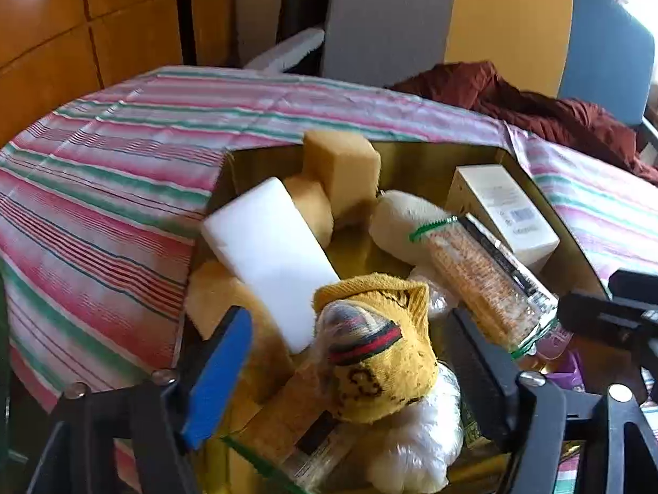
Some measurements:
camera-frame move from the yellow sponge block at pixel column 341, row 160 to the dark red garment at pixel column 582, row 126: 0.465 m right, 0.142 m up and 0.270 m forward
The depth of the dark red garment at pixel column 582, row 126 relative to the shiny gold tray at pixel column 415, row 167, from the camera's perspective: farther.
Since the striped cloth at pixel column 90, row 208 won't move, the dark red garment at pixel column 582, row 126 must go to the left in the image to meet it.
In this photo, the way the shiny gold tray at pixel column 415, row 167 must go, left or right, to reach the dark red garment at pixel column 582, row 126 is right.
